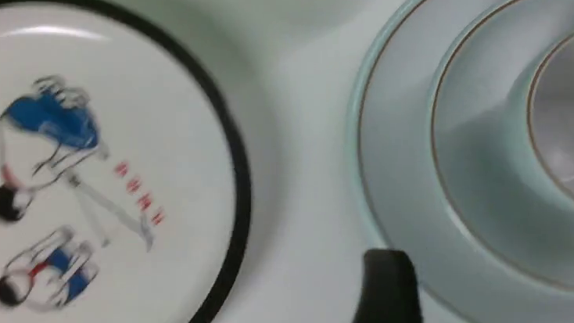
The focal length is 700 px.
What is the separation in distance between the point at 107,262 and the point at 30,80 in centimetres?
8.7

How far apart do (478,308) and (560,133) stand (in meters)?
0.09

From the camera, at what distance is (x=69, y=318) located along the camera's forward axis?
311 millimetres

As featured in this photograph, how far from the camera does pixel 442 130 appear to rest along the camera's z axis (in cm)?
30.4

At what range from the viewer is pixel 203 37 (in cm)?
32.1

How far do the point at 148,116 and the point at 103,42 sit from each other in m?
0.04

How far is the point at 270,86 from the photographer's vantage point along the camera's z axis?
319mm

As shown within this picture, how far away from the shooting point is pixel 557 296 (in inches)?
11.81

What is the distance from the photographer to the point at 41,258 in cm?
31.2

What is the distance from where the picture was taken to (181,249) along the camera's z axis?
1.013 ft

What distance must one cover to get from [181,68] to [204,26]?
31 millimetres

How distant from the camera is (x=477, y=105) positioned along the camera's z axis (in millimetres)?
306

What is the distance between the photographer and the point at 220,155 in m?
0.30

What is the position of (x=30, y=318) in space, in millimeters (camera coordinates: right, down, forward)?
(-110, 67, 311)

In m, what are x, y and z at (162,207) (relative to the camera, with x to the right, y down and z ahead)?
(-0.054, 0.020, 0.310)

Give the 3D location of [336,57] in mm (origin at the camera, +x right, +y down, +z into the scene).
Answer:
(23, -47, 319)

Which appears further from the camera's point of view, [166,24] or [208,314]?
[166,24]

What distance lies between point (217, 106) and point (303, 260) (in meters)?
0.08

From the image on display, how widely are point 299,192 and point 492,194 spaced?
83 millimetres

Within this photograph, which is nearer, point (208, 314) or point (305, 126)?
point (208, 314)
